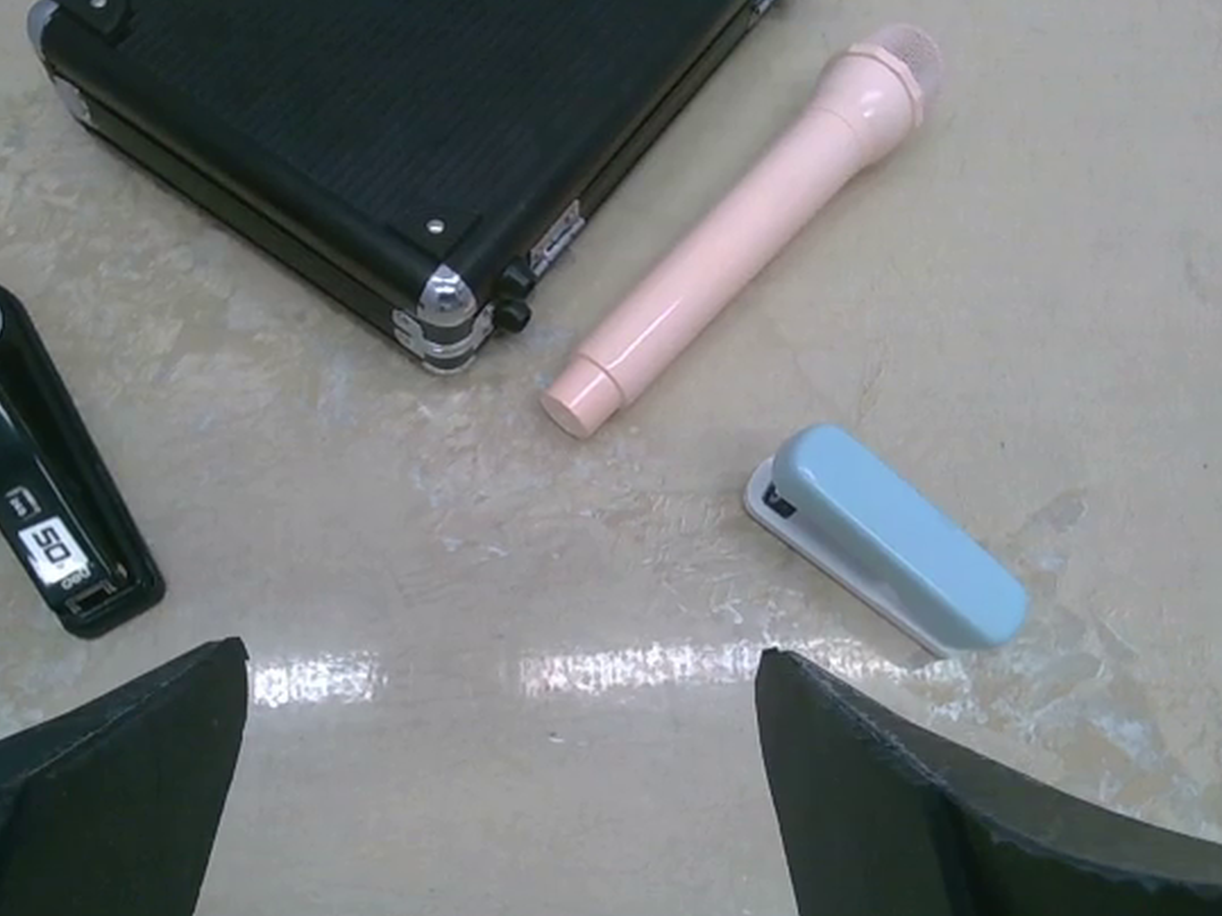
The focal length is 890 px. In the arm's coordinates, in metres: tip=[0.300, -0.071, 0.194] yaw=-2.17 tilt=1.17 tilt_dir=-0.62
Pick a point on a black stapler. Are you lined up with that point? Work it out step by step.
Black stapler: at (3, 436)
Spot straight below the gripper: (498, 750)
Offset right in the image: about -0.166 m
Offset up in the image: about 0.096 m
Image right, in the arm's axes = (cos(yaw), sin(yaw)) = (cos(-2.17), sin(-2.17)) = (-0.564, -0.826)
Image up, in the arm's axes = (-sin(yaw), cos(yaw)) = (0.826, -0.564)
Move = offset right * image right + offset up * image up = -0.166 * (-0.564, -0.826) + 0.096 * (0.826, -0.564) = (0.173, 0.083) m
Target = tip + move = (0.300, -0.071) + (0.173, 0.083) = (0.473, 0.012) m
Length of the move = sqrt(0.173^2 + 0.083^2) = 0.192 m
Lined up (within 0.02 m)? 0.192 >= 0.02, so no
